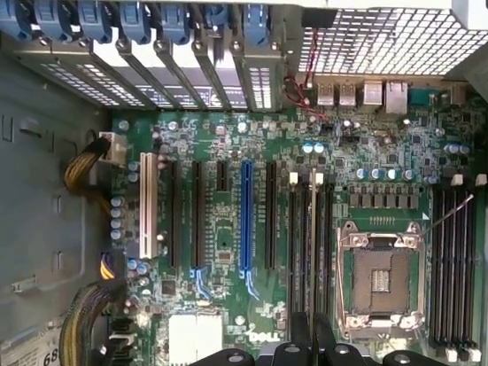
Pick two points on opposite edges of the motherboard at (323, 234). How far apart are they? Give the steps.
True size: about 32.1 cm
Edges: (112, 242), (483, 228)
Size in pixels = sqrt((483 - 112)^2 + (242 - 228)^2) = 371 px
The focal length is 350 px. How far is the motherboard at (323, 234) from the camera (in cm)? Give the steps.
Distance from the camera = focal length * true size / size in pixels = 350 * 32.1 / 371 = 30.3 cm
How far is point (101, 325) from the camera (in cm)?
28.8
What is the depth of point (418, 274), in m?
0.303
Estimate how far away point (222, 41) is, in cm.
18.8
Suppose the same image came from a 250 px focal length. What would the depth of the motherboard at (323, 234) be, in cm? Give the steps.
Distance from the camera = focal length * true size / size in pixels = 250 * 32.1 / 371 = 21.6 cm
